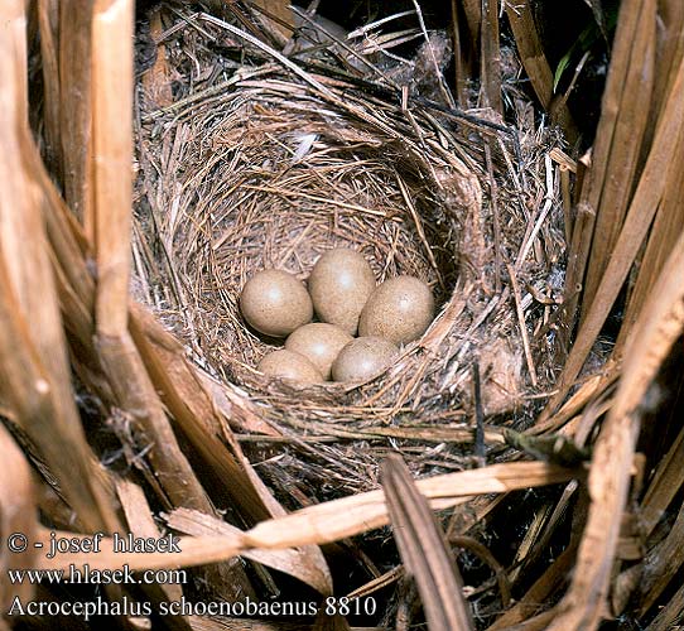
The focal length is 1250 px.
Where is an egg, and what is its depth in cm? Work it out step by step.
Position in the image: (341, 287)
Edges: (340, 327), (342, 247)
Span in the image = sqrt((342 - 340)^2 + (327 - 247)^2) = 80 px
True span ≈ 1.7 cm
Depth = focal length * true span / span in the image = 1250 * 1.7 / 80 = 26.6 cm
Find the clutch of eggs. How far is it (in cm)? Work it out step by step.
Position in the image: (336, 316)
Edges: (247, 323), (432, 313)
Span in the image = sqrt((432 - 247)^2 + (323 - 313)^2) = 185 px
True span ≈ 3.8 cm
Depth = focal length * true span / span in the image = 1250 * 3.8 / 185 = 25.7 cm
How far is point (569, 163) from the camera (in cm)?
22.3
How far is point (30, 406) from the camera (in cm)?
15.6
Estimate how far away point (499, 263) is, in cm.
22.5
